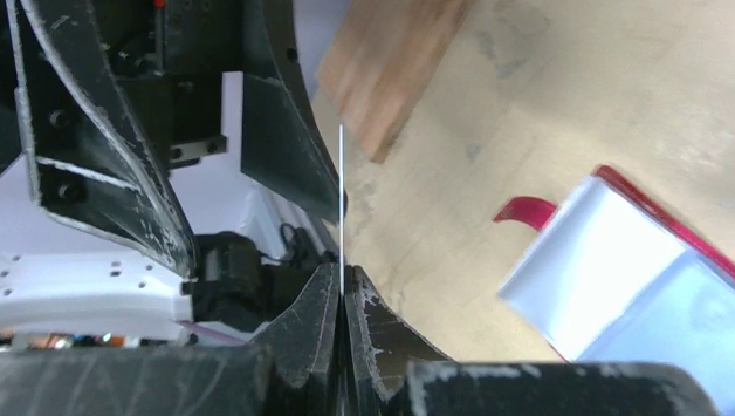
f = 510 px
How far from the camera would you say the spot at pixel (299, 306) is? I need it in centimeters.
10.5
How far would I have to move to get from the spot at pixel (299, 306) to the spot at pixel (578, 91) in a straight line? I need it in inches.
11.9
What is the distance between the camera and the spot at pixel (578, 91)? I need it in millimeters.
345
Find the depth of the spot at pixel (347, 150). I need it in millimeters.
602
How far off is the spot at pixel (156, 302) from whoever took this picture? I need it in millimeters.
459
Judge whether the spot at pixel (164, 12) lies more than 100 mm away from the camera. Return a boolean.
true
